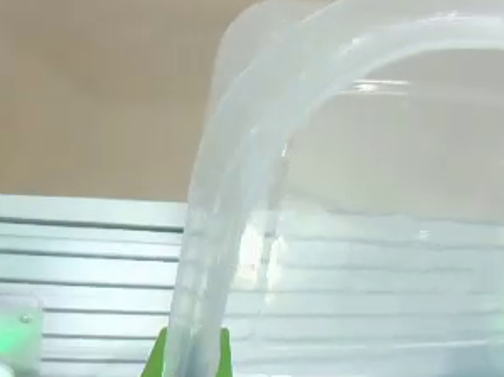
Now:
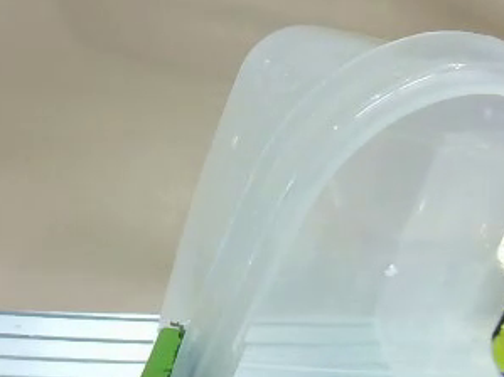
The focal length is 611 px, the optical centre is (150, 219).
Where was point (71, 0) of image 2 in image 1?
out of view
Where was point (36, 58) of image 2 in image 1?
out of view
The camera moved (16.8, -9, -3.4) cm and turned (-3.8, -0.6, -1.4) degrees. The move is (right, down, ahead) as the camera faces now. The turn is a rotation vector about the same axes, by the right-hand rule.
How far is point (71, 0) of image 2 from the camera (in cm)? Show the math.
In image 1: out of view, so can't triangulate
Depth ≈ 29.0 cm
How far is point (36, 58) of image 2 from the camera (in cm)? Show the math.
In image 1: out of view, so can't triangulate
Depth ≈ 30.3 cm
